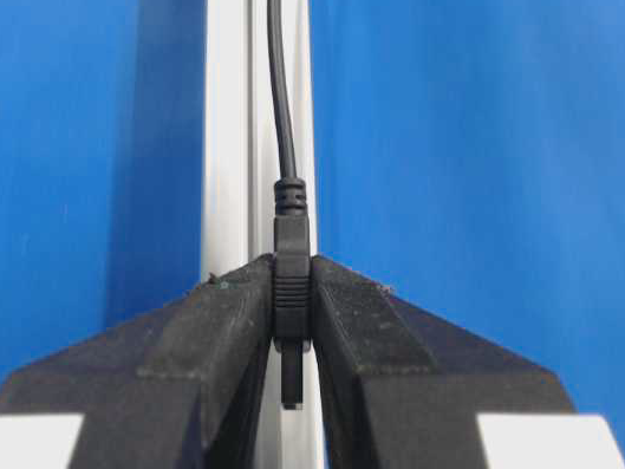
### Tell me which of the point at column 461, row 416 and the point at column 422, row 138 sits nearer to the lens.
The point at column 461, row 416.

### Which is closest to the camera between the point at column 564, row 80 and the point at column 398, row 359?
The point at column 398, row 359.

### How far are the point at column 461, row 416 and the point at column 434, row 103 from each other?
19 cm.

